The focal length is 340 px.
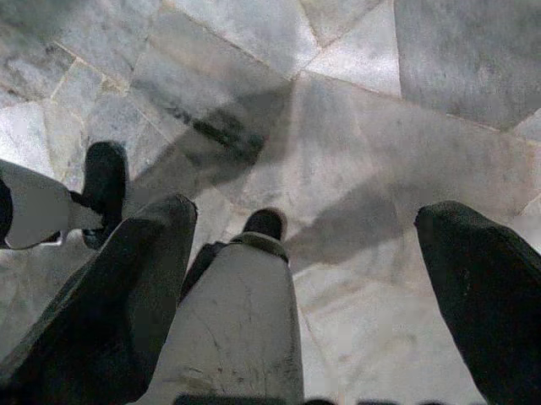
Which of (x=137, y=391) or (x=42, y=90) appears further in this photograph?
(x=42, y=90)

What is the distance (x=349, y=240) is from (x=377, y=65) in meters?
0.316

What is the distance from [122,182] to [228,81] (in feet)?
0.861

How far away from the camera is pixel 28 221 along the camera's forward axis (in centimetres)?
35.7

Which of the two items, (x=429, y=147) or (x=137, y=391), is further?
(x=429, y=147)

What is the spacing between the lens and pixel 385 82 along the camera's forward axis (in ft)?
1.970

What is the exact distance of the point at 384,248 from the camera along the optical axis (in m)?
0.620

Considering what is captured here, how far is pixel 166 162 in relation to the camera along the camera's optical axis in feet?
2.021

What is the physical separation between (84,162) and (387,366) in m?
0.673

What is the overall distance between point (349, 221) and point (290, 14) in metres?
0.382

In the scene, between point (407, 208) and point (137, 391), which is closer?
point (137, 391)

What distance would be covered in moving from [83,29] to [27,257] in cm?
42.9

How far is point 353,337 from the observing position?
0.636m

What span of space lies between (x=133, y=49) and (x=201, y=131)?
0.187m

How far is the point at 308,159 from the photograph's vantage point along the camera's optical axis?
0.613 meters

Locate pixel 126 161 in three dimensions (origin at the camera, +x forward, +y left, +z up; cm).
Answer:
(61.6, 26.2, 6.7)

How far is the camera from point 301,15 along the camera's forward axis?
0.599 m

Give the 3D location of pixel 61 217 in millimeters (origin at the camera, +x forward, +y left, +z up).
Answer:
(428, 265, -24)

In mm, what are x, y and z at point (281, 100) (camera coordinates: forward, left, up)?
(607, -19, 174)

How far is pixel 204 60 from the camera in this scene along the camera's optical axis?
0.603 metres

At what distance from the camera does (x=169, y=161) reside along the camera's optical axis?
2.020 ft
